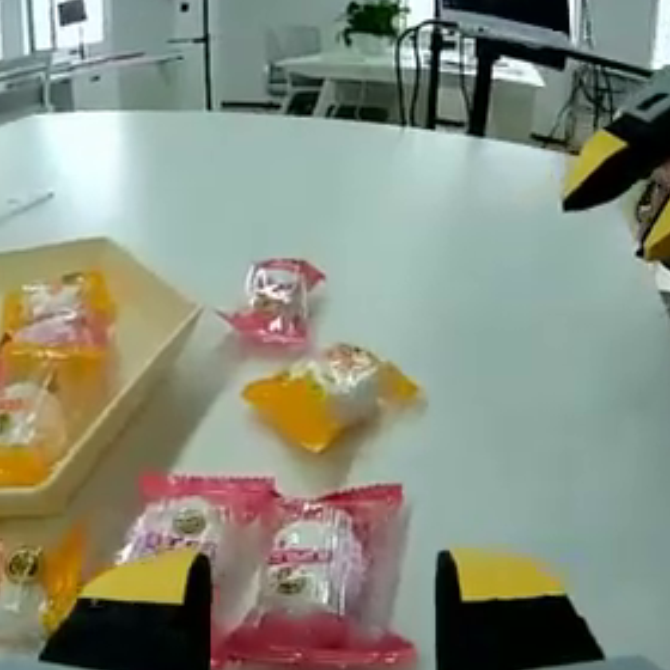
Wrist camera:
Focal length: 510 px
### Could you tell me the width of the yellow packet near (336, 388)?
A: 2.0 centimetres
B: 3.4 centimetres
B: 3.4 centimetres

### The pale yellow hexagonal bowl or the yellow packet near (336, 388), which one's closer?
A: the yellow packet
B: the pale yellow hexagonal bowl
A: the yellow packet

### The pale yellow hexagonal bowl near (154, 321) to the yellow packet near (336, 388), how far?
A: 5.9 centimetres
B: 10.5 centimetres
B: 10.5 centimetres

### What's the range from the camera to the pink packet near (324, 599)?
A: 22.8 centimetres
B: 12.3 centimetres
B: 12.3 centimetres

